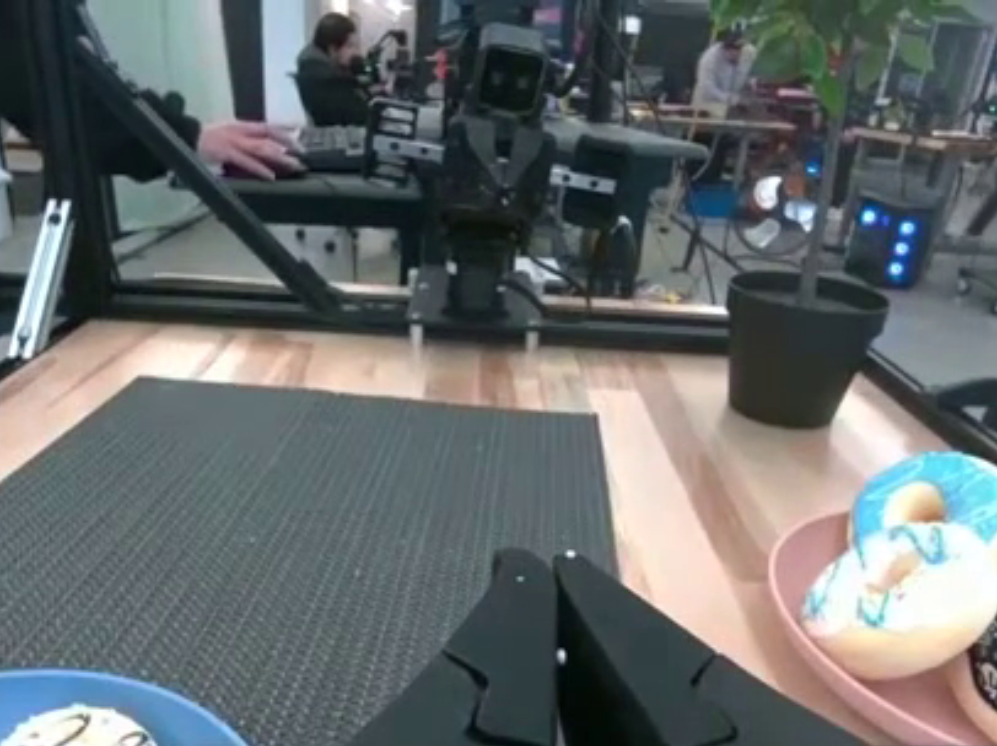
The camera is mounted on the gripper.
Operator: 19 cm: is the white donut at (904, 599) wider than that?
Options: No | Yes
Robot: No
Operator: Work out whether the large cyan-iced donut at (944, 487) or the white donut at (904, 599) is the more distant one.
Options: the white donut | the large cyan-iced donut
Robot: the large cyan-iced donut
